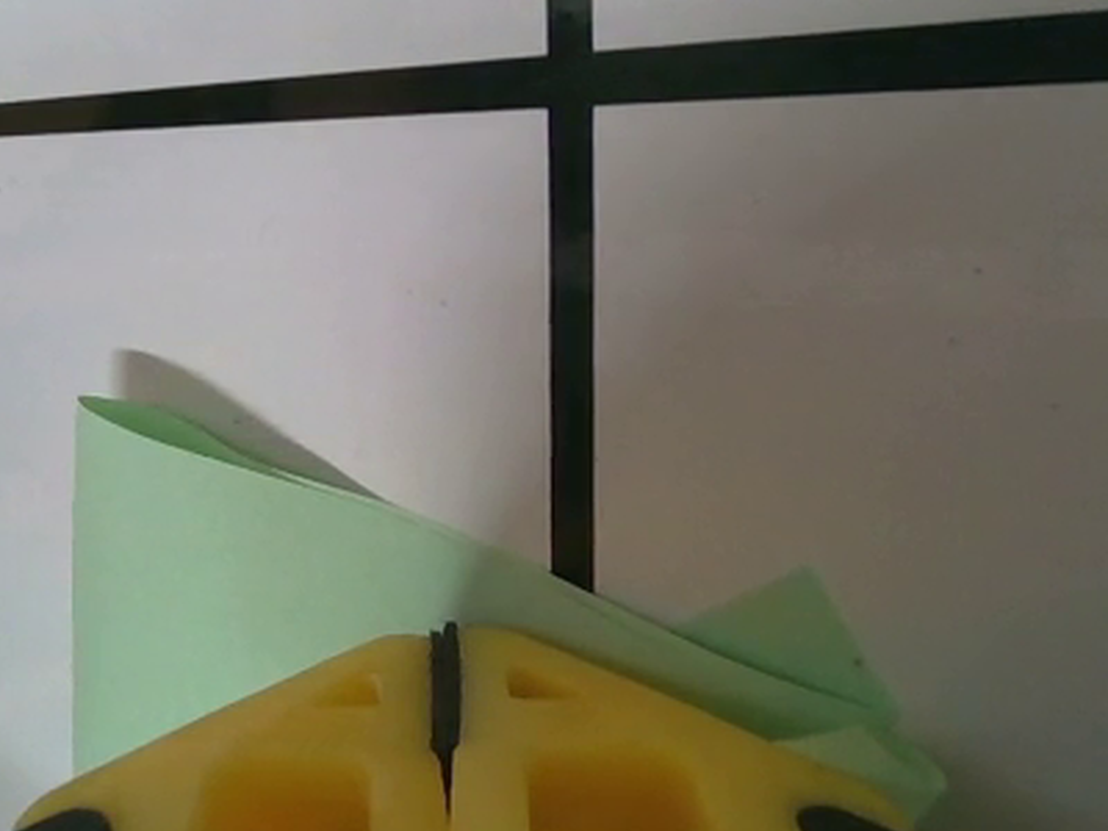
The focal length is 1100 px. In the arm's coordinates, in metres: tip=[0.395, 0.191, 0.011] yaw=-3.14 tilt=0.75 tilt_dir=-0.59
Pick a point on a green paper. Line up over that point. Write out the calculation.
Green paper: pixel (234, 572)
Where the gripper would land: (465, 685)
Offset right in the image ≈ -0.028 m
Offset up in the image ≈ 0.004 m
Image right, in the arm's axes = (cos(yaw), sin(yaw)) = (cos(-3.14), sin(-3.14)) = (-1.000, -0.002)
Image up, in the arm's axes = (-sin(yaw), cos(yaw)) = (0.002, -1.000)
Move = offset right × image right + offset up × image up = -0.028 × (-1.000, -0.002) + 0.004 × (0.002, -1.000) = (0.028, -0.004) m
Goal = tip + move = (0.395, 0.191) + (0.028, -0.004) = (0.423, 0.187) m
Distance to move = √(0.028² + (-0.004)²) = 0.028 m
Lined up already (within 0.02 m)? 0.028 ≥ 0.02, so no
